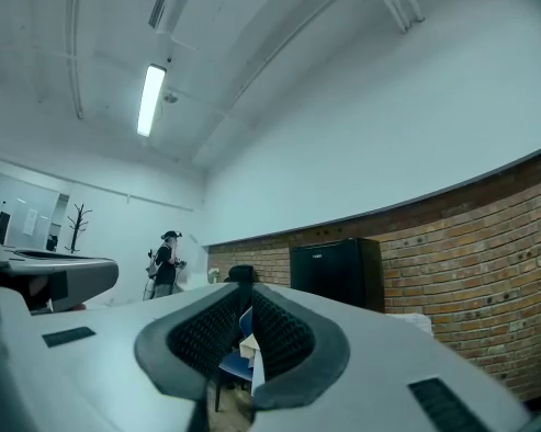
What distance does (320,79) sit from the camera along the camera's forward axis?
1409mm

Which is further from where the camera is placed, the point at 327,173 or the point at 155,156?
the point at 155,156

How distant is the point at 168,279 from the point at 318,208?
2274mm

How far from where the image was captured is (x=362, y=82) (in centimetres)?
107.5

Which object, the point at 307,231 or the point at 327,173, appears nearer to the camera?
the point at 327,173

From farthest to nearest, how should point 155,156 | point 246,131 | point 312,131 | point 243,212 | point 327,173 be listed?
point 155,156, point 246,131, point 243,212, point 312,131, point 327,173

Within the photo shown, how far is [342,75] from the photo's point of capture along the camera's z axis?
1215 millimetres

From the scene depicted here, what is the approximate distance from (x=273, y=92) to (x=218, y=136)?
1.187 metres

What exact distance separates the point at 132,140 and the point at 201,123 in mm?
1642

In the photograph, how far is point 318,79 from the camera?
4.692 feet

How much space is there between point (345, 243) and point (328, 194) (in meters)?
0.591

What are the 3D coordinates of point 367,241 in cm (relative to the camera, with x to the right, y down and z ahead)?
(49.8, 13.7, 81.4)

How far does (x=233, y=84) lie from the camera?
1776mm

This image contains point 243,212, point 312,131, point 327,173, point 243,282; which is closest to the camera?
point 327,173

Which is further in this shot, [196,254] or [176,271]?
[196,254]

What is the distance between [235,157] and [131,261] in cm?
249.7

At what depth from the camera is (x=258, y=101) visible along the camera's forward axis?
193.4cm

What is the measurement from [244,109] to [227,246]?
2060 millimetres

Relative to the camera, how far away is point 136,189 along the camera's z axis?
2.413 meters

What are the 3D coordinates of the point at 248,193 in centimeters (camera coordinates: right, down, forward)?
(-27.8, -28.8, 209.1)

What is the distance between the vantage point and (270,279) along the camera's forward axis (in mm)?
1727

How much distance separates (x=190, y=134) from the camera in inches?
99.37

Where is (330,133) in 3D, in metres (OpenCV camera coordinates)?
(0.530, -0.693, 1.297)
